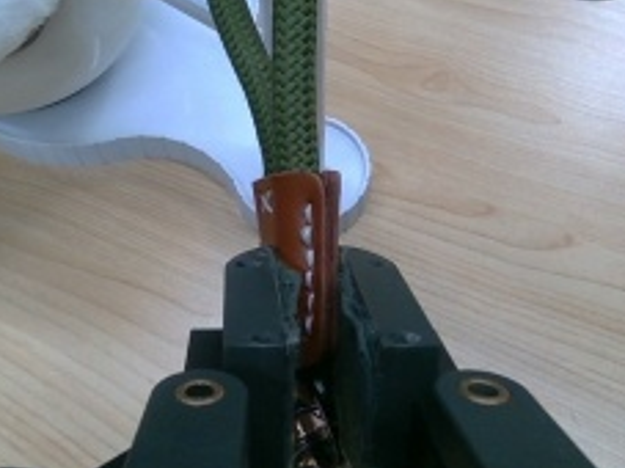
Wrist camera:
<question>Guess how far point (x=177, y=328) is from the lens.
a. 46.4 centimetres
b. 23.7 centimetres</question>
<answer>b</answer>
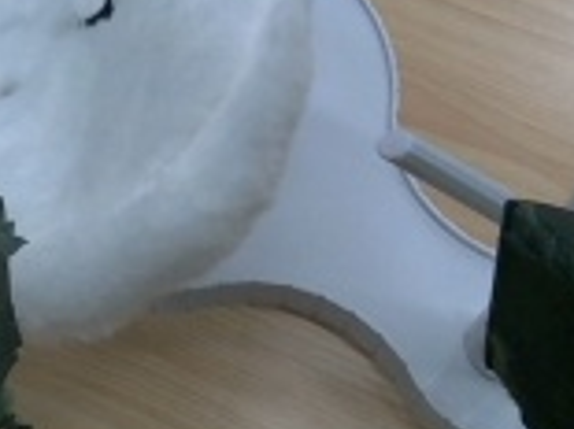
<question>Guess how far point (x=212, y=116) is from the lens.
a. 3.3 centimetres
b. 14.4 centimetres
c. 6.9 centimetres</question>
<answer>b</answer>
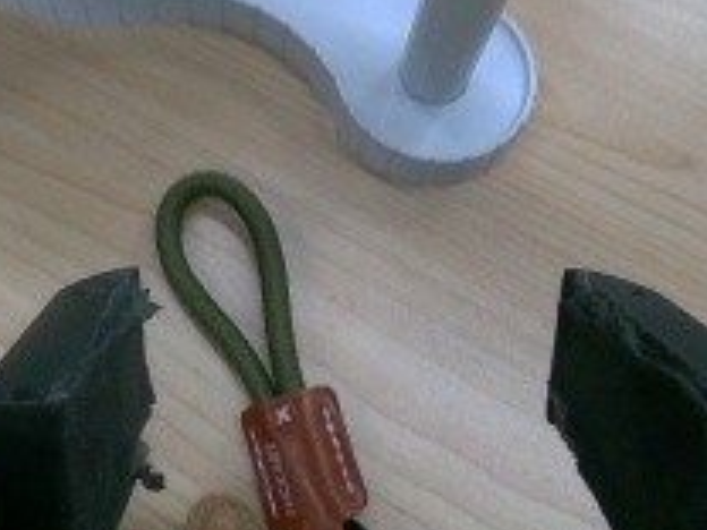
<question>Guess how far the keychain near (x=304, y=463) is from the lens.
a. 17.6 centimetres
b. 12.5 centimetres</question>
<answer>a</answer>
